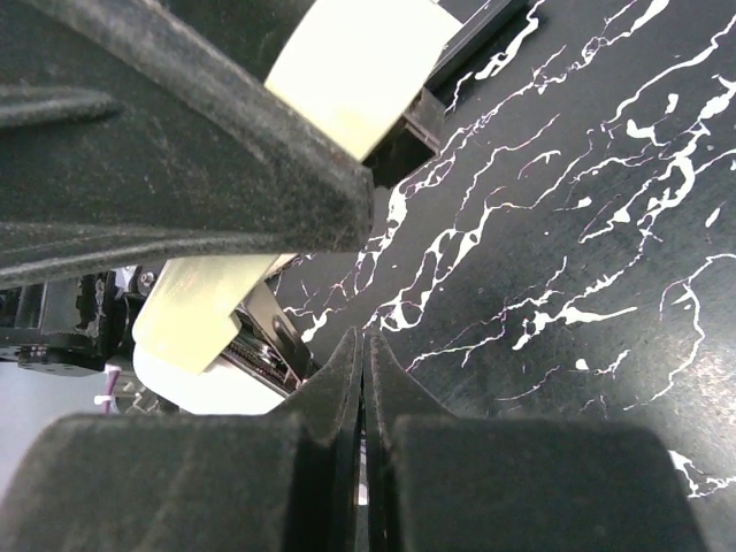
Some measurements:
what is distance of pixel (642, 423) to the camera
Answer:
~213 millimeters
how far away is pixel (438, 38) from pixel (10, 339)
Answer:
~339 millimeters
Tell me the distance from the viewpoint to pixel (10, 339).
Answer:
~288 millimeters
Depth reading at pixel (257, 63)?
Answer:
~82 millimeters
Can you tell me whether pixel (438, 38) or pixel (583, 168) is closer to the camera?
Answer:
Pixel (438, 38)
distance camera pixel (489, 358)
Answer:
~259 millimeters
